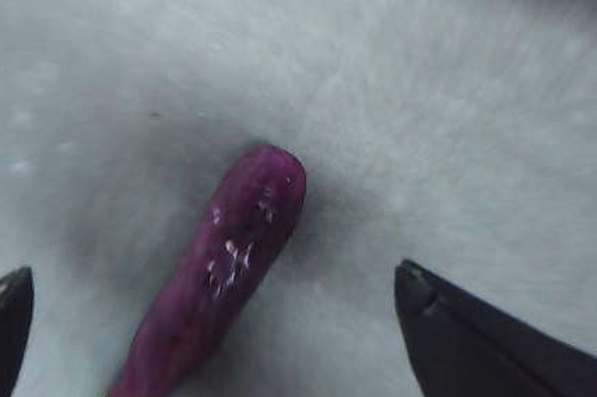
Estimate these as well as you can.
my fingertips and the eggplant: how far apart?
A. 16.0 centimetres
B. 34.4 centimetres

A.

